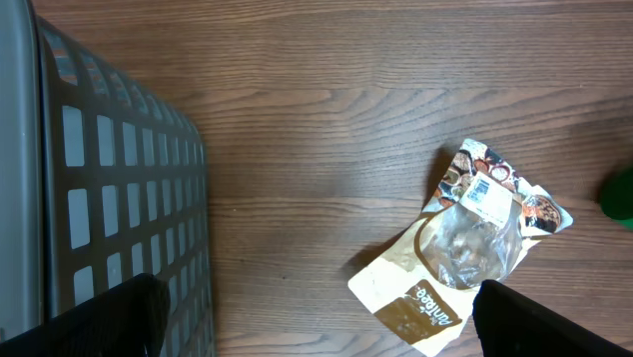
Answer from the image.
The camera's distance to the spot at (362,307) comes out to 37.9 centimeters.
The depth of the spot at (241,177) is 37.9 centimeters.
In camera coordinates, the spot at (413,218) has a depth of 37.1 centimeters.
The distance between the lens and the spot at (338,16) is 36.5 centimeters.
The picture puts the spot at (470,109) at a depth of 36.2 centimeters.
Between the spot at (76,53) and the spot at (63,273), the lens is nearest to the spot at (63,273).
